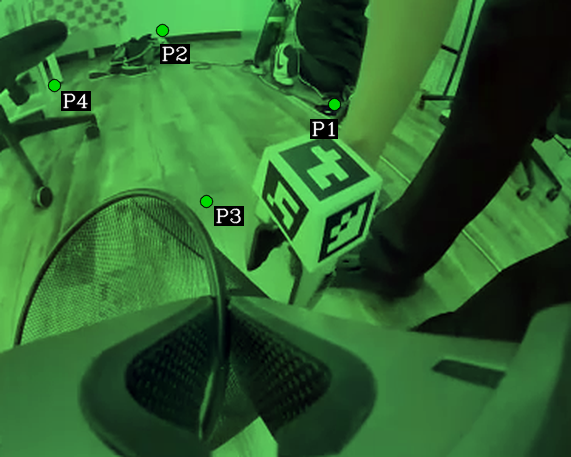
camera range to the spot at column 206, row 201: 58.1 cm
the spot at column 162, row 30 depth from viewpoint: 164.7 cm
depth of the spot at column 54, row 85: 97.7 cm
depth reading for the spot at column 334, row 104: 106.7 cm
